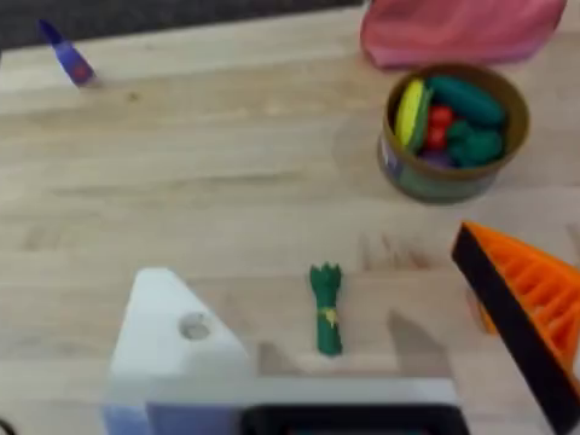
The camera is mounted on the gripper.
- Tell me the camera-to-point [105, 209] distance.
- 55.9 centimetres
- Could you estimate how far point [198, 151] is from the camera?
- 58.4 centimetres
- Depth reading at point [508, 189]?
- 53.0 centimetres
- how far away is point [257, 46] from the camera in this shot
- 65.1 centimetres
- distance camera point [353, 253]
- 51.3 centimetres
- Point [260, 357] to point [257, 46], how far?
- 44.1 centimetres
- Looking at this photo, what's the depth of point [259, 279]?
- 50.7 centimetres
